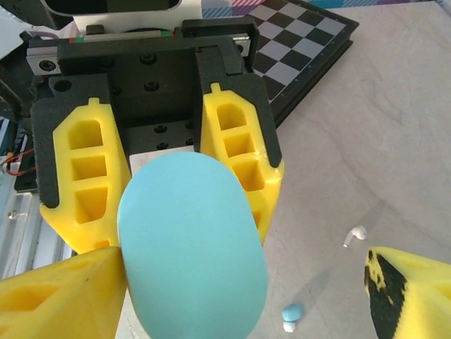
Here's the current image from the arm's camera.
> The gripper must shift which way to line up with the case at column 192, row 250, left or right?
Left.
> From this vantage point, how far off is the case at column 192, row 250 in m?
0.087 m.
